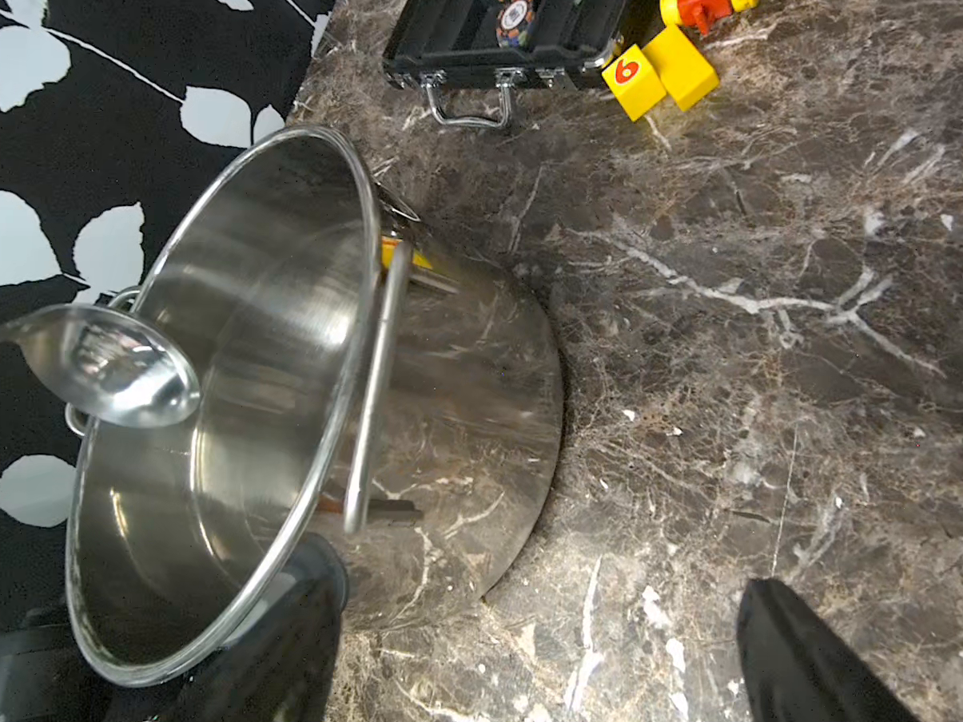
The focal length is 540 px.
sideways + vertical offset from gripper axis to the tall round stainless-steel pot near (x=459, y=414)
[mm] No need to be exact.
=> 35 millimetres to the left / 72 millimetres down.
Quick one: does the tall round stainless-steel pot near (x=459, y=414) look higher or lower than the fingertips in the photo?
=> Higher.
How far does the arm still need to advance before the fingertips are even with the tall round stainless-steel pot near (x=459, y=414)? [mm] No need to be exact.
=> 139 millimetres.
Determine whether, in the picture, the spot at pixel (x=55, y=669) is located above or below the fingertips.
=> Below.
